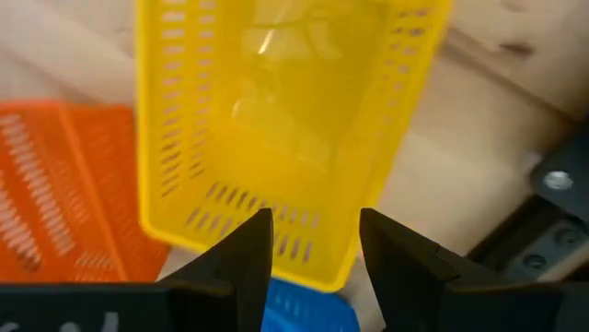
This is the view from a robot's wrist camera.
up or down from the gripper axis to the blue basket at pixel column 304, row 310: down
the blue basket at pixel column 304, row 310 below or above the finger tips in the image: below
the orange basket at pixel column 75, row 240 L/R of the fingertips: left
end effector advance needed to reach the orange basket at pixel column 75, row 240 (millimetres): 127
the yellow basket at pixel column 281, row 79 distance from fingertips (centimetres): 9.6
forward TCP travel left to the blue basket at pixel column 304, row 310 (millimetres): 55
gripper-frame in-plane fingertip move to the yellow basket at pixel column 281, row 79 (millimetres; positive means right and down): -17, -42
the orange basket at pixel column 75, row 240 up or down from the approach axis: down
